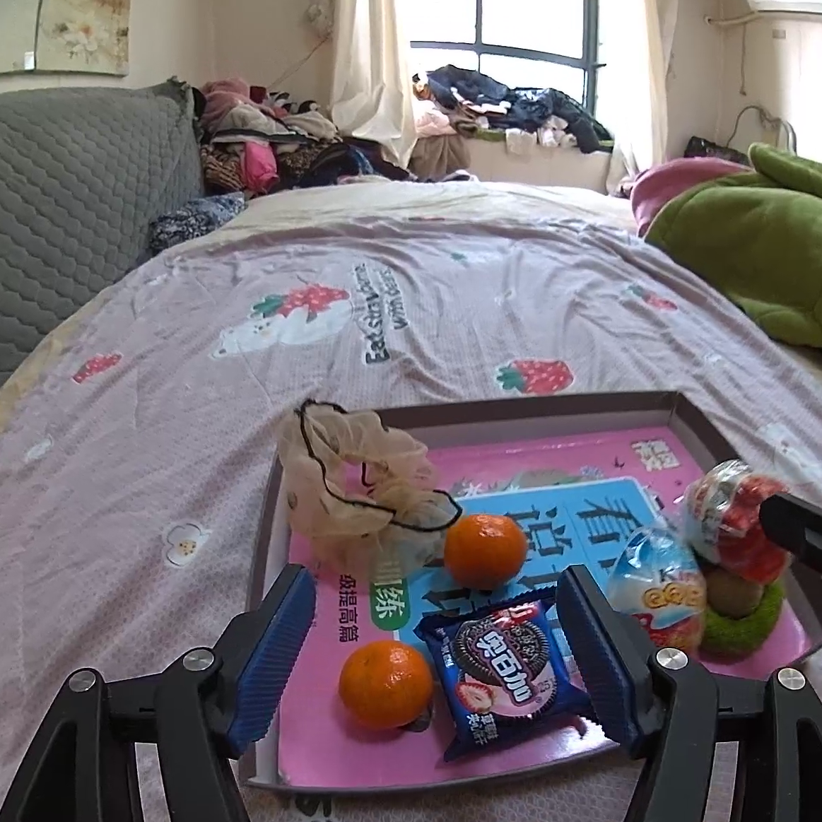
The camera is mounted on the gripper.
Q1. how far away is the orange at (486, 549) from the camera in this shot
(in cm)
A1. 20.0 centimetres

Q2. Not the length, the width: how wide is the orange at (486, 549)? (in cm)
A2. 4.1 centimetres

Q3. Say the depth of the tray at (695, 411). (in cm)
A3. 29.5 centimetres

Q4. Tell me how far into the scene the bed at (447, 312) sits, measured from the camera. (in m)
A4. 0.457 metres

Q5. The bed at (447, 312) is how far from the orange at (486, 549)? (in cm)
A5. 32.6 centimetres

